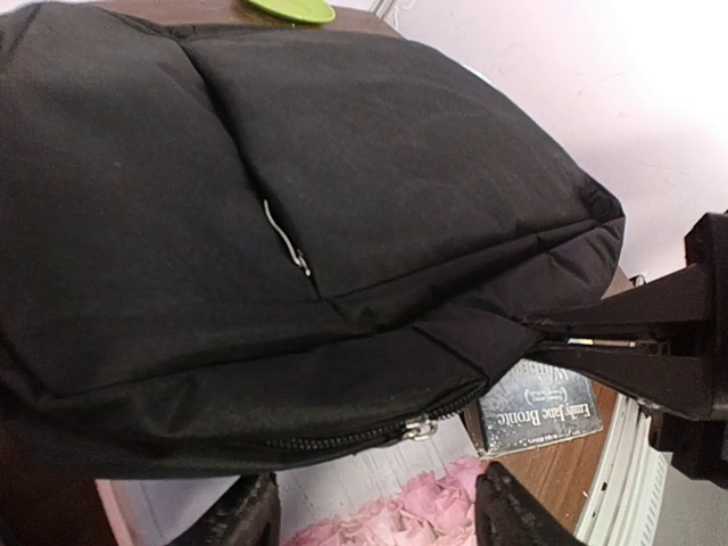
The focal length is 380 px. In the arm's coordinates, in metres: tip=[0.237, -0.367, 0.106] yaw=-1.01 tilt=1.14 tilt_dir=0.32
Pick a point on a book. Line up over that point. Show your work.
Book: pixel (542, 404)
Going straight down, the gripper lands at: (314, 496)
Gap right in the image: about 0.170 m
Gap up in the image: about 0.069 m
Image right, in the arm's axes = (cos(yaw), sin(yaw)) = (cos(-1.01), sin(-1.01)) = (0.532, -0.847)
Image up, in the arm's axes = (-sin(yaw), cos(yaw)) = (0.847, 0.532)
Move = gap right * image right + gap up * image up = 0.170 * (0.532, -0.847) + 0.069 * (0.847, 0.532) = (0.149, -0.107) m
Goal = tip + move = (0.237, -0.367) + (0.149, -0.107) = (0.386, -0.474) m
Distance to move = sqrt(0.149^2 + (-0.107)^2) = 0.183 m
Lined up to begin with (within 0.02 m)? 0.183 >= 0.02, so no
